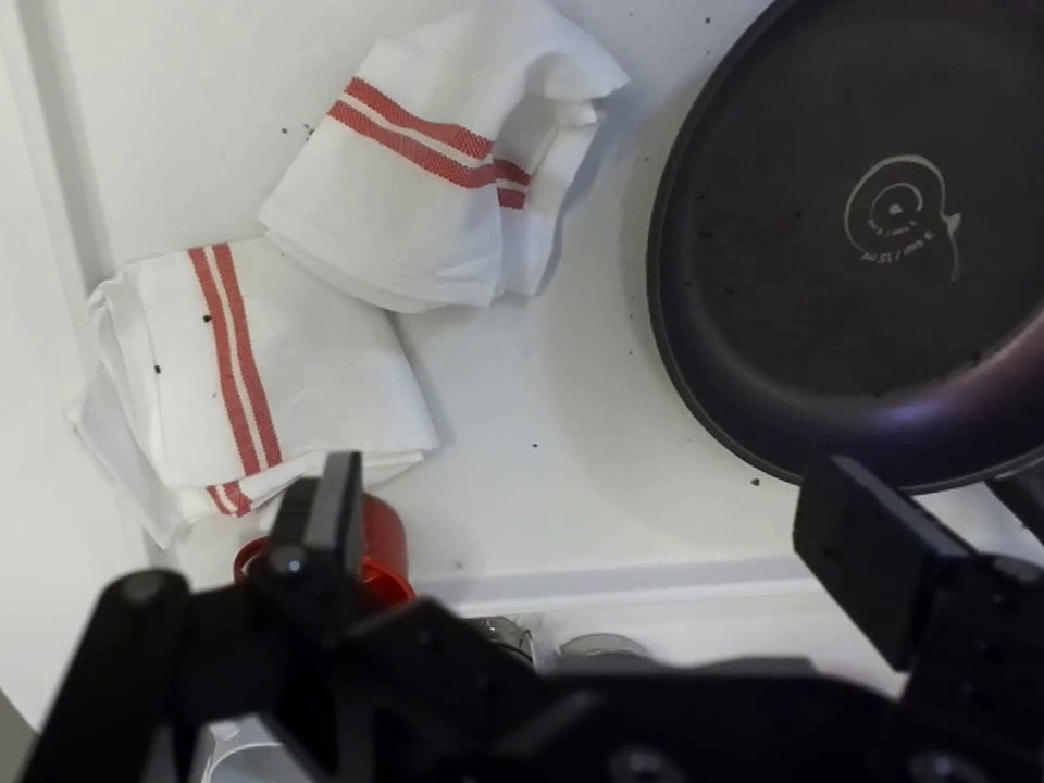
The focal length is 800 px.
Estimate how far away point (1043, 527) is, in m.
0.489
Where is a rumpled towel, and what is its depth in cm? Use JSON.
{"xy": [404, 207], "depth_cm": 40.7}
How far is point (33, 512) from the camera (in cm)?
54.7
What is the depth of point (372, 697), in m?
0.093
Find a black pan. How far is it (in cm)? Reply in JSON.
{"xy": [884, 240], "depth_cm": 46.5}
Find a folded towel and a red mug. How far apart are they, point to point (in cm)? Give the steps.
Folded towel: pixel (323, 360), depth ≈ 48.6 cm
Red mug: pixel (385, 533), depth ≈ 50.0 cm
Gap in the image plane ≈ 11.4 cm
Depth gap = 50.0 - 48.6 = 1.4 cm
Total distance = √(gap in the image plane² + depth gap²) = √(11.4² + 1.4²) = 11.5 cm
